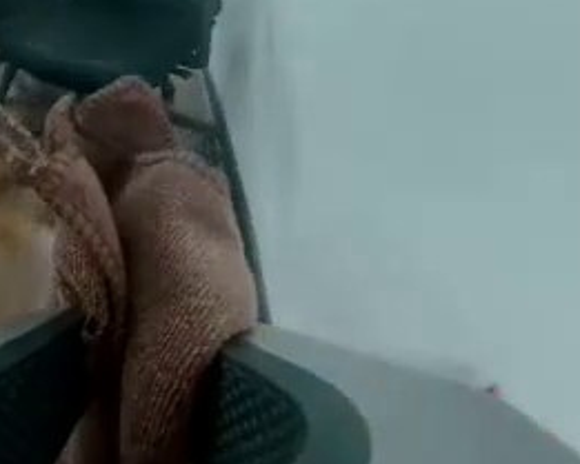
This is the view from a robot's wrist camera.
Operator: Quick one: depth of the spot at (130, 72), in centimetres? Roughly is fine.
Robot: 52 cm.
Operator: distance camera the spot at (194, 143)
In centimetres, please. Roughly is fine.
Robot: 93 cm.
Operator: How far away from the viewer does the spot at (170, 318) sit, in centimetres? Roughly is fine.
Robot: 8 cm.
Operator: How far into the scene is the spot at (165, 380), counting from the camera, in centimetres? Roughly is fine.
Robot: 8 cm.
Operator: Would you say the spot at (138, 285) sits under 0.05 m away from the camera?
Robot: Nope.
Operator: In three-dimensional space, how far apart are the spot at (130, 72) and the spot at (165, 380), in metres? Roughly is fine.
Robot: 0.61 m.
